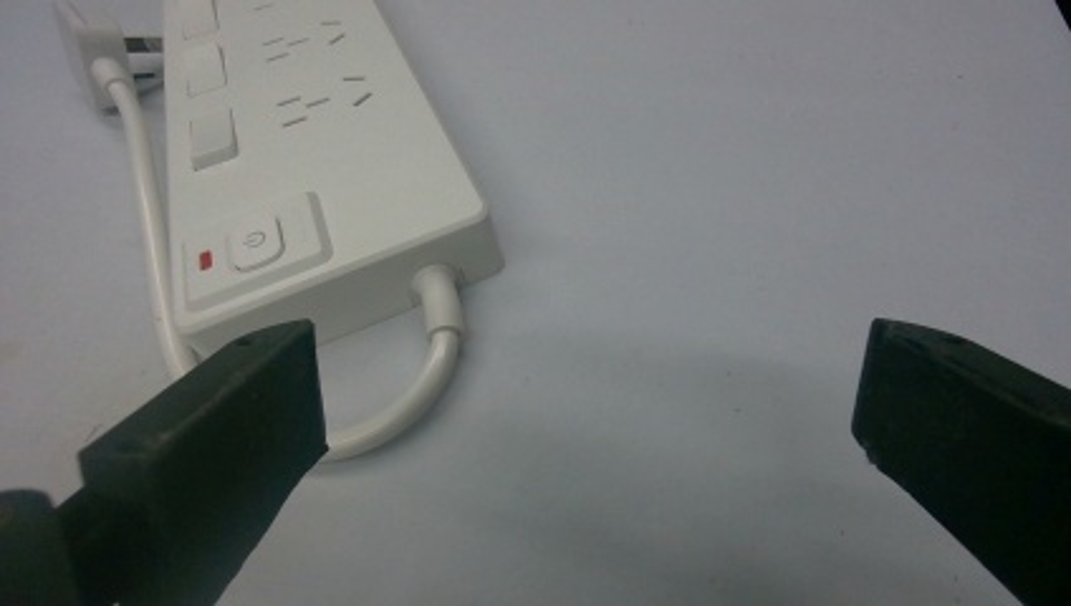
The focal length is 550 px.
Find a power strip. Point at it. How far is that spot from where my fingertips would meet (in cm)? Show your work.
Where the fingertips would meet: at (578, 334), depth ≈ 11.2 cm
Power strip: at (324, 200), depth ≈ 15.7 cm
Forward = object depth − fingertip depth = 15.7 − 11.2 = 4.5 cm
Right of the fingertips ≈ -6.9 cm
Down from the fingertips ≈ -3.6 cm
Total distance = √(forward² + right² + down²) = √(4.5² + (-6.9)² + (-3.6)²) = 9.0 cm
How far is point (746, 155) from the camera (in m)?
0.190
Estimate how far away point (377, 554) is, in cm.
12.4
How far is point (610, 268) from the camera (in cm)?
16.6
